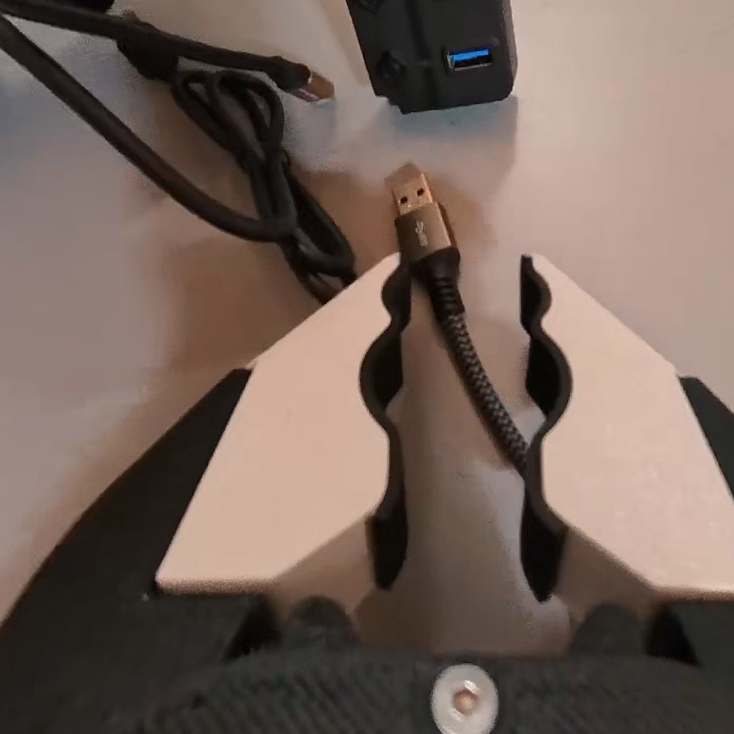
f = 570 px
Q: What depth would a depth sensor at the camera report for the spot at pixel [9, 508]?
A: 19.6 cm
Q: Which of the spot at pixel [417, 245] and the spot at pixel [118, 517] is the camera farther from?
A: the spot at pixel [417, 245]
Q: What's the depth to the spot at pixel [263, 590]?
A: 6.9 cm
Q: Identify the one closer to the camera: the spot at pixel [426, 466] or the spot at pixel [160, 676].
A: the spot at pixel [160, 676]
Q: Find the distance between the spot at pixel [457, 367] and the camera.
A: 16.8 cm
